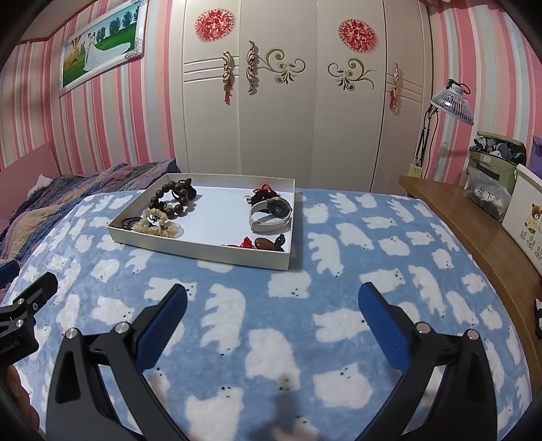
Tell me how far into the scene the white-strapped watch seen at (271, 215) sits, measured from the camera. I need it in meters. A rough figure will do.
~0.40 meters

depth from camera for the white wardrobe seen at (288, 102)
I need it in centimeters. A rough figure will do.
~97 centimeters

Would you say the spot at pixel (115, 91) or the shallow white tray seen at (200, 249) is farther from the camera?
the spot at pixel (115, 91)

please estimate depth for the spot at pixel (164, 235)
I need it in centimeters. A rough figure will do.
~32 centimeters

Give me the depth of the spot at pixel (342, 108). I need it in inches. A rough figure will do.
~38 inches

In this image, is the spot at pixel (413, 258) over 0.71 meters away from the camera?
nope

